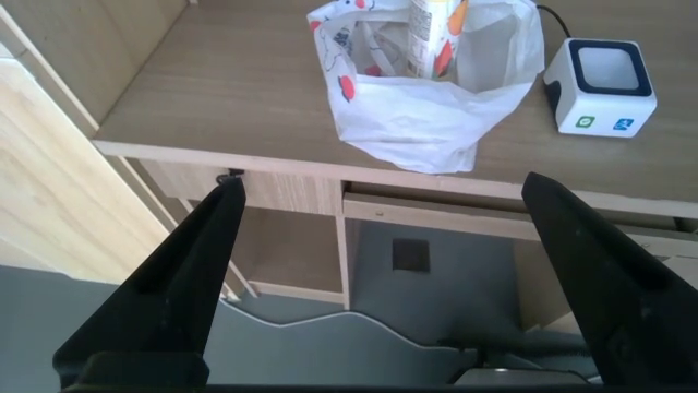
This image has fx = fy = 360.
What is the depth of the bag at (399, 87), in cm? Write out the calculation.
Actual span: about 23.0 cm
Edge pixels: (326, 87), (530, 87)
Span in the image = 530 - 326 = 204 px
Distance = focal length * actual span / span in the image = 360 * 23.0 / 204 = 40.6 cm
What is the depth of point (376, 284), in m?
1.09
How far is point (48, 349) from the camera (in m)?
1.01
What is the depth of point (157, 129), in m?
0.47
